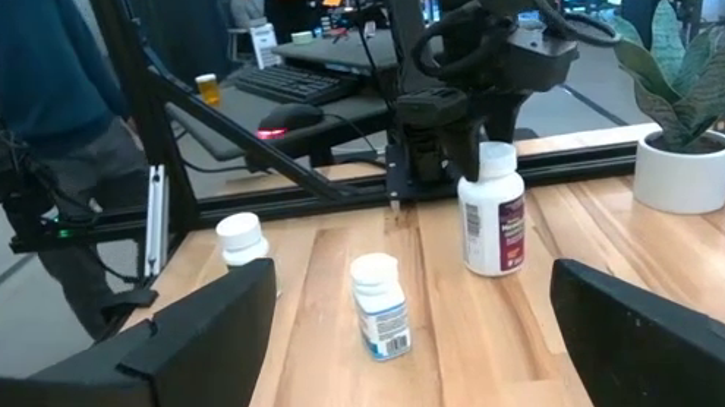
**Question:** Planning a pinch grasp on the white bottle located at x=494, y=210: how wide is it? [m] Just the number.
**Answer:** 0.061

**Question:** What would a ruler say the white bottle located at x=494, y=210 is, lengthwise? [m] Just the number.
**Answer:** 0.138

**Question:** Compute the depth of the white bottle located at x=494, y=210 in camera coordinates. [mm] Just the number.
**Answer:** 457

